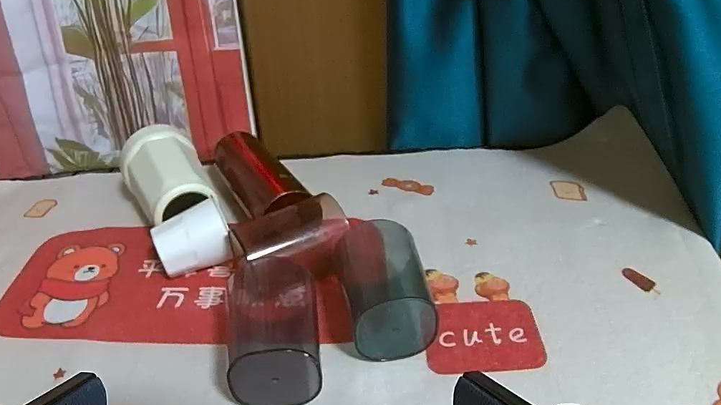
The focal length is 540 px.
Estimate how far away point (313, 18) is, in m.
0.689
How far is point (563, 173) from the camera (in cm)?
57.6
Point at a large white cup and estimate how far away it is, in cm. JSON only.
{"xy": [162, 171], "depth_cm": 52.4}
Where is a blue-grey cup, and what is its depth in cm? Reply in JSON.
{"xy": [387, 294], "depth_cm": 35.6}
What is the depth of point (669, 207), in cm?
48.4
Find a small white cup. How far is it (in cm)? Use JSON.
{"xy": [190, 240], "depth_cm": 47.0}
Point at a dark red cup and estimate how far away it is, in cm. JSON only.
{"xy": [258, 171], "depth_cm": 54.2}
